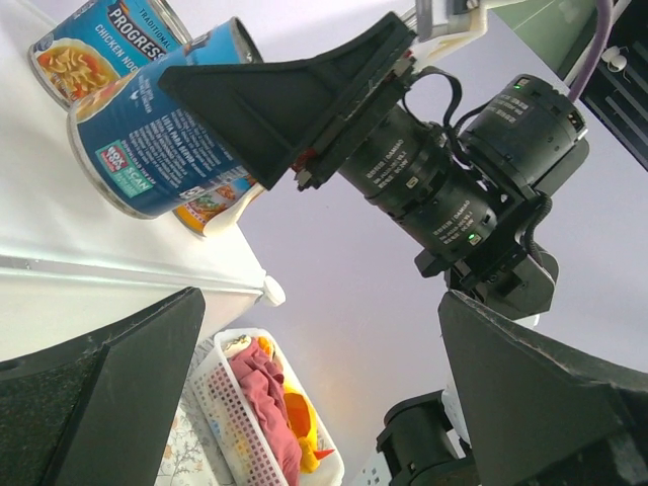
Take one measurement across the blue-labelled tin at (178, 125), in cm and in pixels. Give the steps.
Physical size ≈ 7.7 cm
Edges: (147, 65), (212, 189)
Size in the image = √((212 - 147)² + (189 - 65)²) = 140 px
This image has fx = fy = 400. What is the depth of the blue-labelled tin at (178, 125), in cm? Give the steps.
Depth = focal length · physical size / size in the image = 400 · 7.7 / 140 = 22.0 cm
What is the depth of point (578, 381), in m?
0.069
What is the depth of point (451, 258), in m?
0.270
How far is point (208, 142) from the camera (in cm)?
21.7
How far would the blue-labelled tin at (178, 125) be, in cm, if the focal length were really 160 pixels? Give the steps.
Depth = focal length · physical size / size in the image = 160 · 7.7 / 140 = 8.8 cm
